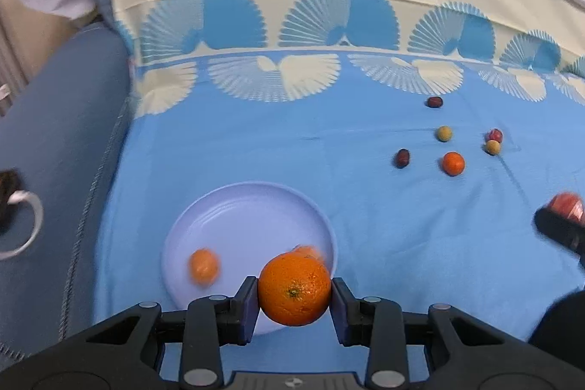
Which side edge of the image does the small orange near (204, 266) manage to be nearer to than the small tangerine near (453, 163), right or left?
left
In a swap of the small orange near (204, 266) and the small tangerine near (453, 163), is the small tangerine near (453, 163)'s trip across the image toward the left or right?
left
